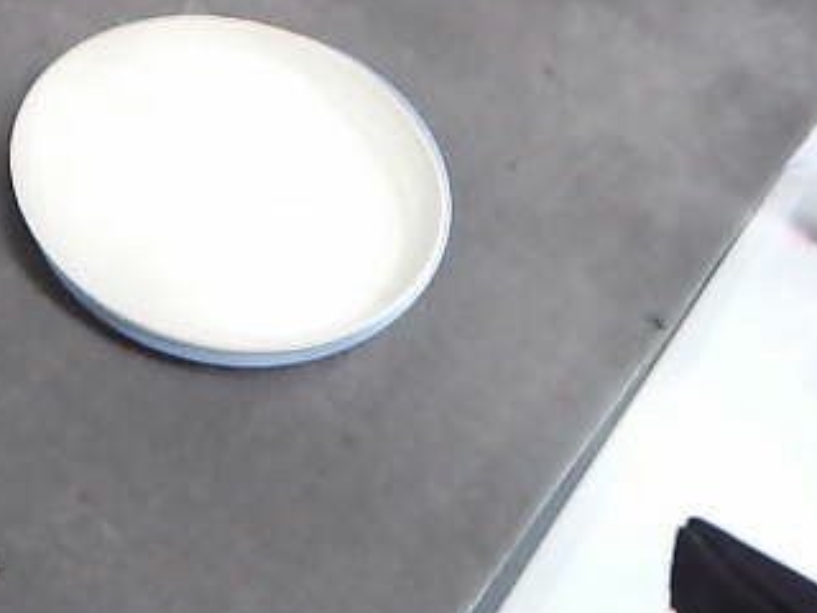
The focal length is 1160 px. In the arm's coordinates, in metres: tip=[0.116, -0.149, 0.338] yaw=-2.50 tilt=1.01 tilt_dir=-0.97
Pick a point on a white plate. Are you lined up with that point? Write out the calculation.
White plate: pixel (233, 190)
Where the gripper would land if lowered straight down: below the picture
Error right in the picture ≈ 0.013 m
Error up in the picture ≈ 0.323 m
Picture right, in the arm's axes = (cos(yaw), sin(yaw)) = (cos(-2.50), sin(-2.50)) = (-0.801, -0.598)
Picture up, in the arm's axes = (-sin(yaw), cos(yaw)) = (0.598, -0.801)
Move = error right × picture right + error up × picture up = 0.013 × (-0.801, -0.598) + 0.323 × (0.598, -0.801) = (0.183, -0.266) m
Target = tip + move = (0.116, -0.149) + (0.183, -0.266) = (0.299, -0.415) m
Length of the move = √(0.183² + (-0.266)²) = 0.323 m
Lined up (within 0.02 m)? 0.323 ≥ 0.02, so no
